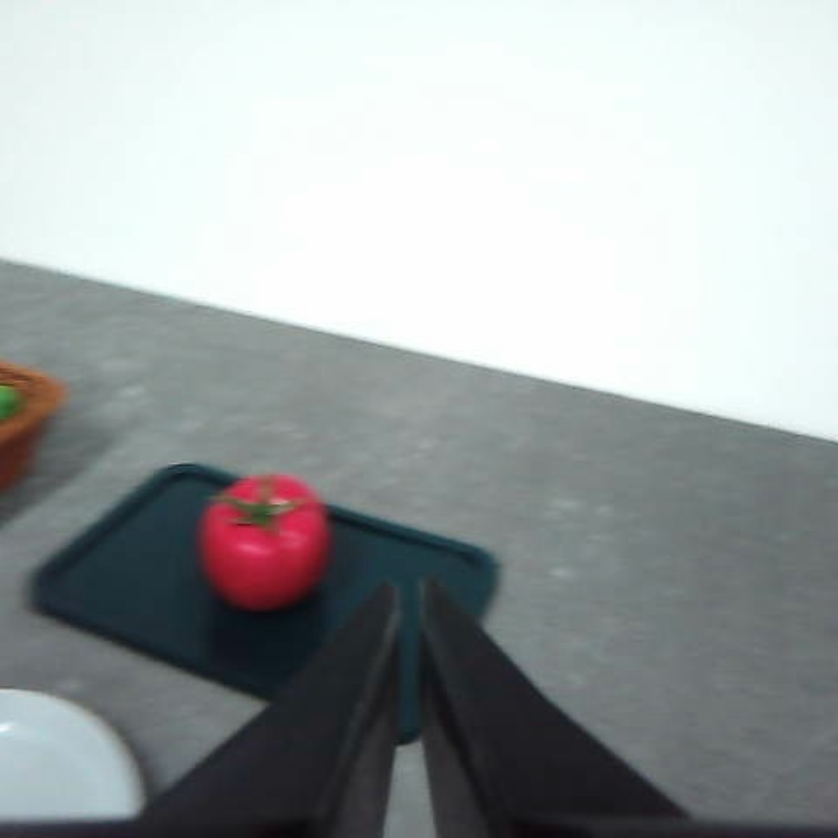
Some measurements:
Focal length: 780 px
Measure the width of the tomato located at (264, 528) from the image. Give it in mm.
75 millimeters.
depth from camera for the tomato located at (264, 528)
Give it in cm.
45.3 centimeters.
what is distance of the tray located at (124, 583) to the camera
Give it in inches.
19.4 inches.
